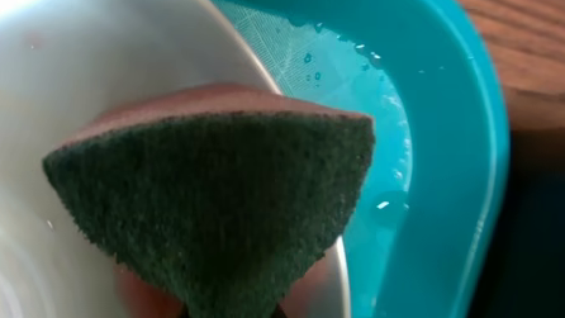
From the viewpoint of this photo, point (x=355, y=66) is 10 centimeters away.
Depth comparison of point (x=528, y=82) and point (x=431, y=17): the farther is point (x=528, y=82).
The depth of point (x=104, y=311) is 10 centimeters.
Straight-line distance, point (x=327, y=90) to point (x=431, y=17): 3 centimeters.
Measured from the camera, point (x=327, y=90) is 10 centimeters away.
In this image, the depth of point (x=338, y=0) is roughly 9 centimeters.
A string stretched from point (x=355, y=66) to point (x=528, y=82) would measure 5 centimeters.
